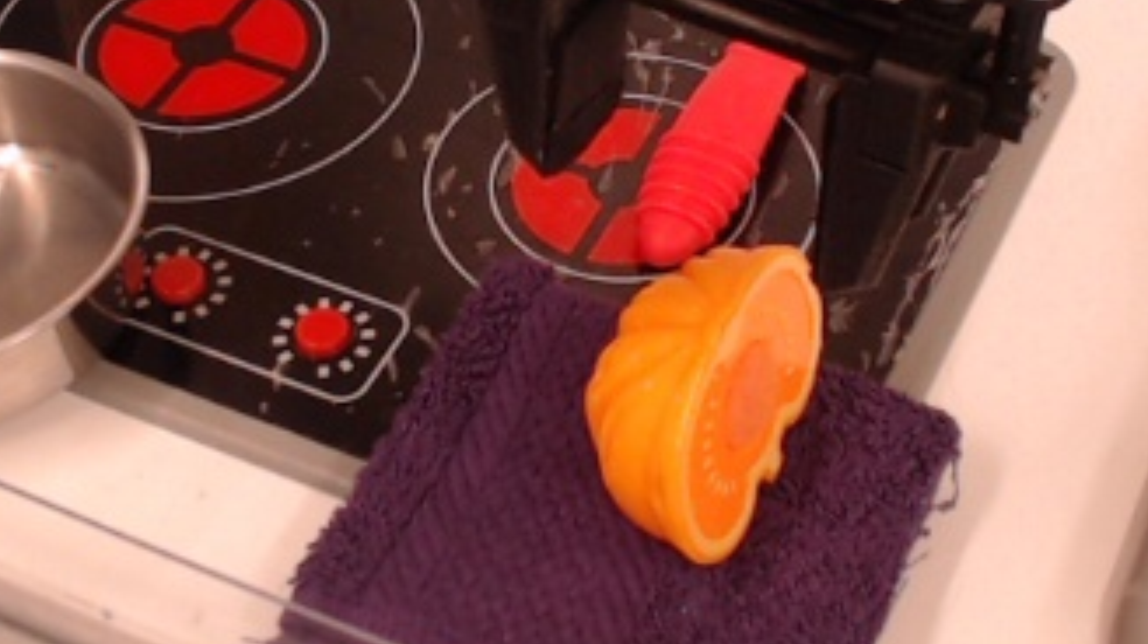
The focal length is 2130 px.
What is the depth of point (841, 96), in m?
0.315
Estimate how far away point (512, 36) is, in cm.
34.5
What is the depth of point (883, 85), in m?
0.309
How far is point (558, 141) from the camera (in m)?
0.361
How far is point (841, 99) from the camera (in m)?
0.315
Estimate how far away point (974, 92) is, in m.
0.313
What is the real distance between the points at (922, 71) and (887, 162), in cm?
1.7
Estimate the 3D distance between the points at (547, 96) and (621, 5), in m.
0.024
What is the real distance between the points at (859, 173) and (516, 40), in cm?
6.1
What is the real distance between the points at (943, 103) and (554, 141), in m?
0.073
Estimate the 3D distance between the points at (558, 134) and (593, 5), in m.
0.023
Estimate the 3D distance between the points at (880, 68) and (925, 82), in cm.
0.7
